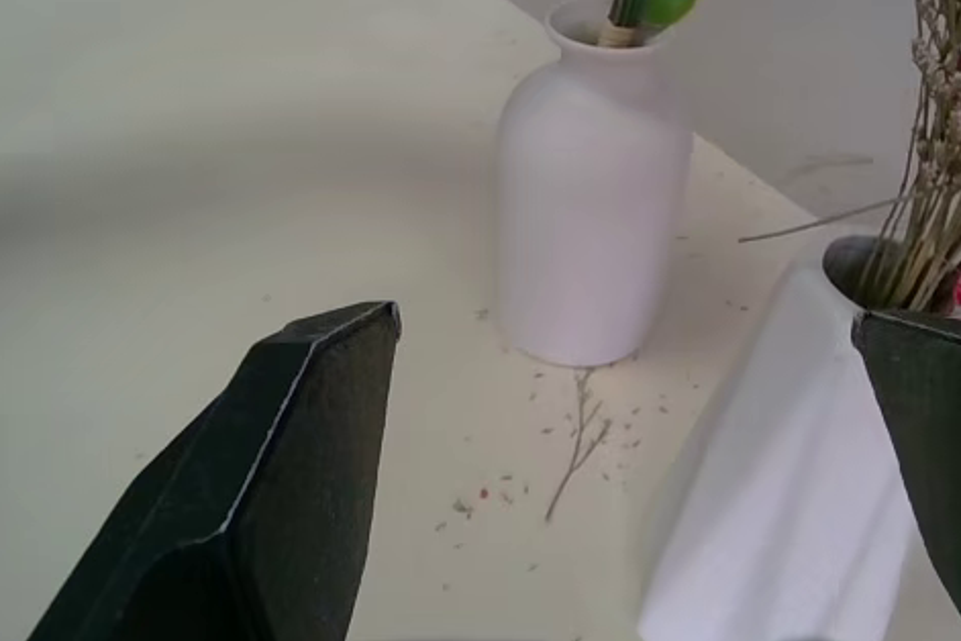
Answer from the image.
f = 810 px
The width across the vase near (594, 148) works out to 3 in.
